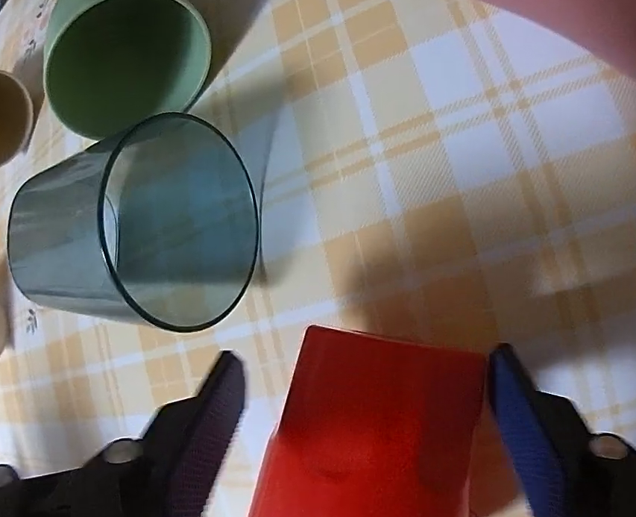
In camera coordinates, the red cup near column 363, row 484 has a depth of 8.5 cm.
In camera coordinates, the point at column 403, row 56 has a depth of 14.7 cm.
In camera coordinates, the point at column 552, row 306 has a depth of 12.0 cm.
